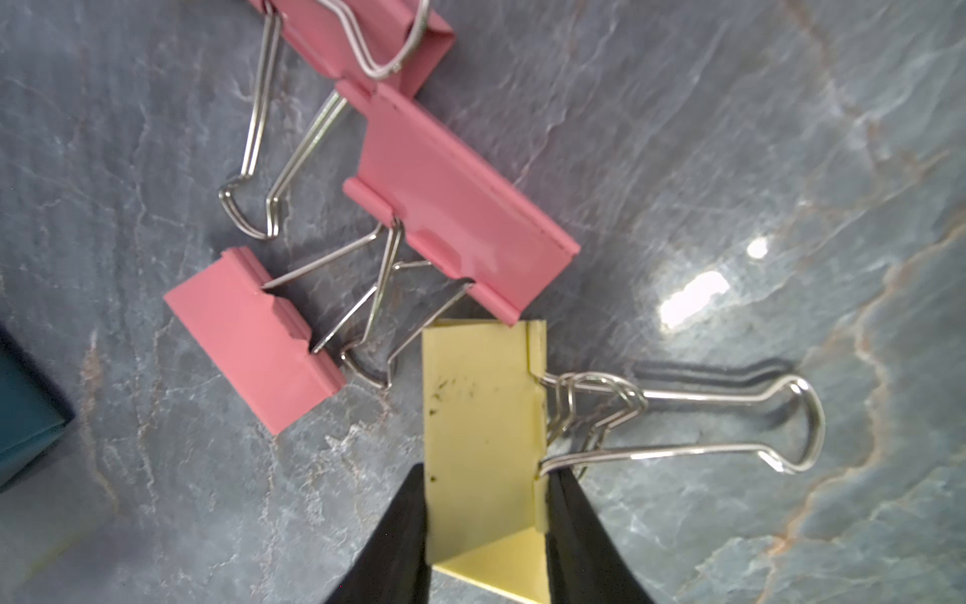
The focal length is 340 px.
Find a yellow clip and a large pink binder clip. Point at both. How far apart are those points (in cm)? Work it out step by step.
Yellow clip: at (484, 399), depth ≈ 8.4 cm
Large pink binder clip: at (347, 34), depth ≈ 6.7 cm
Gap across the image ≈ 7.7 cm
Depth gap = 8.4 - 6.7 = 1.7 cm
Straight-line distance = sqrt(gap across the image^2 + depth gap^2) = sqrt(7.7^2 + 1.7^2) = 7.9 cm
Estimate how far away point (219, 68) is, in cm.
9.4
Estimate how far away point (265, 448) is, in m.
0.142
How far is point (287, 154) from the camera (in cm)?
9.7
